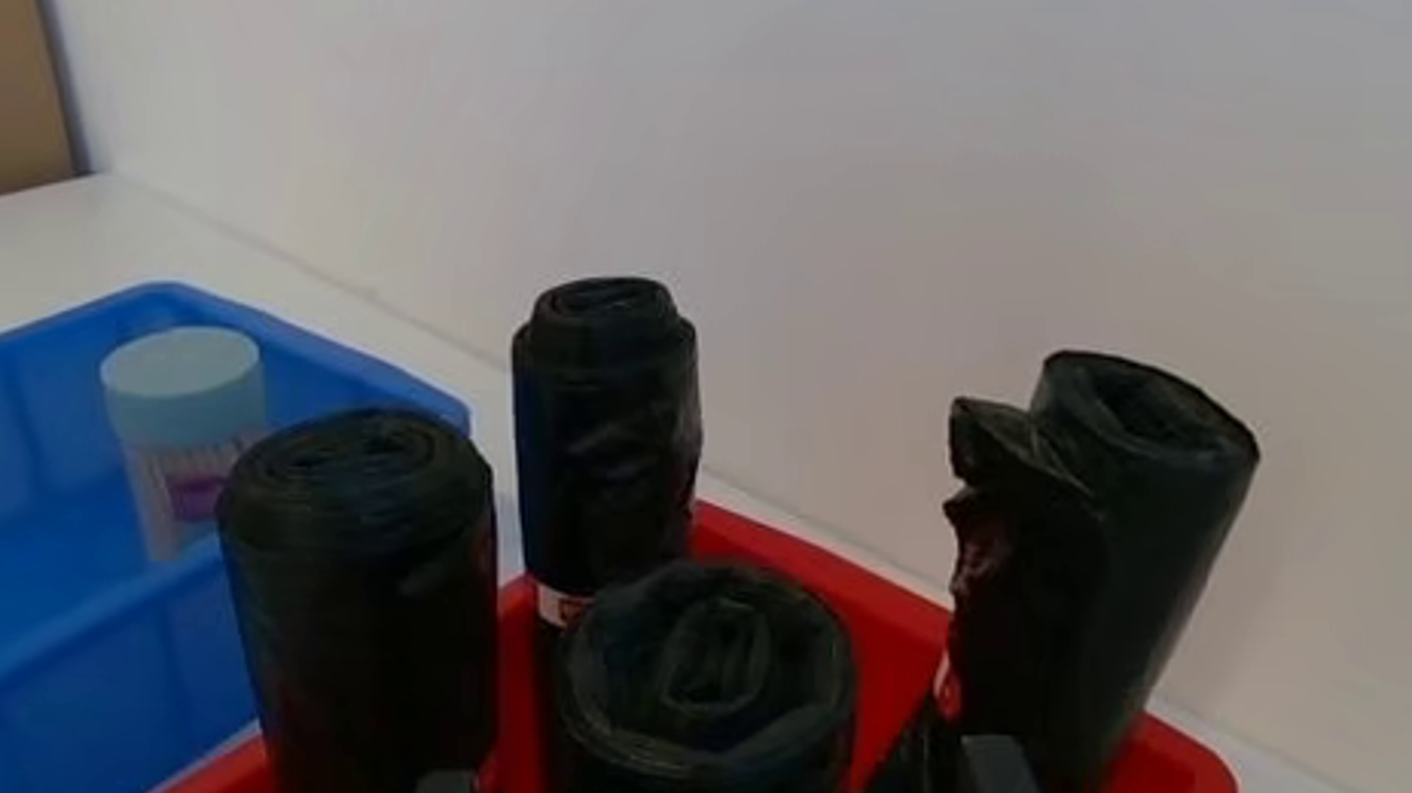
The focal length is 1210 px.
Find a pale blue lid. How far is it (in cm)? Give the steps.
Position in the image: (181, 385)
Edges: (104, 397), (261, 377)
Size in the image = sqrt((261 - 104)**2 + (397 - 377)**2) = 158 px
True size ~ 4.8 cm
Distance from the camera = focal length * true size / size in the image = 1210 * 4.8 / 158 = 36.8 cm
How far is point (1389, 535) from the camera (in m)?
0.33
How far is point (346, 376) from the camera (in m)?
0.42
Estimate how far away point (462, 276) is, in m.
0.57
